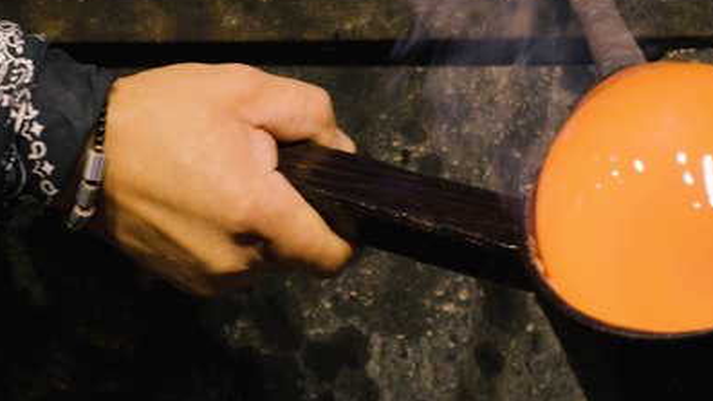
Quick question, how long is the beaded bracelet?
About 6.7 cm.
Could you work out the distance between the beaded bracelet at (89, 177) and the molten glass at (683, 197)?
Looks like 30.6 cm.
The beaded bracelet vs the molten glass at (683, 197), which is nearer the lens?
Closer: the molten glass
